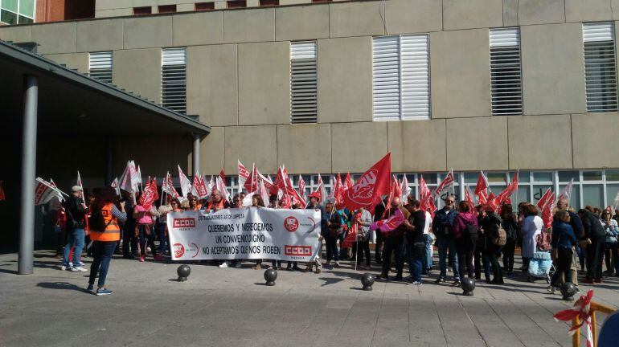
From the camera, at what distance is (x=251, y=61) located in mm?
21547

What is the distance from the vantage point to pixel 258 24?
2164 centimetres

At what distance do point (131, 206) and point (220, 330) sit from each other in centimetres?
841

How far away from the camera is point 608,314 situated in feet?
10.5

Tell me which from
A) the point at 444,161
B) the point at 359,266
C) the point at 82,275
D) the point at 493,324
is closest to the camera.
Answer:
the point at 493,324

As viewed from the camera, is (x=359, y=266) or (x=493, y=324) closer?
(x=493, y=324)

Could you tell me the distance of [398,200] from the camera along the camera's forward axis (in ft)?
37.8

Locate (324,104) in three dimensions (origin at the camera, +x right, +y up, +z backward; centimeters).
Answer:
(61, 284, -2092)

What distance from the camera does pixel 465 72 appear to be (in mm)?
20016

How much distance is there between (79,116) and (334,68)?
9921 mm

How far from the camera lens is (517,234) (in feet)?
44.6

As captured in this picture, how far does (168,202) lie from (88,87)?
7257 mm

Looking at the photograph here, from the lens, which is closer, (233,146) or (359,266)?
(359,266)

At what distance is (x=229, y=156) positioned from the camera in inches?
842

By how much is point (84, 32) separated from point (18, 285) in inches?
622

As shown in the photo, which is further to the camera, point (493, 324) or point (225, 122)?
point (225, 122)

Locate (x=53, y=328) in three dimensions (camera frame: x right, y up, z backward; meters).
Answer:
(-3.47, -2.09, -6.86)

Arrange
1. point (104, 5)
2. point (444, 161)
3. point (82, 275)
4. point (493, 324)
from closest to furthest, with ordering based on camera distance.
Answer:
1. point (493, 324)
2. point (82, 275)
3. point (444, 161)
4. point (104, 5)

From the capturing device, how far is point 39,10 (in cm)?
2808

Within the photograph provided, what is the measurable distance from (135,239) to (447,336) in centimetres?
1044

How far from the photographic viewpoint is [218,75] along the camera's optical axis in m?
21.8

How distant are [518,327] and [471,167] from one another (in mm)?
12978

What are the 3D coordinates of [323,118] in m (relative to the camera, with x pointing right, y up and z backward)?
(0.58, 2.27, -20.91)
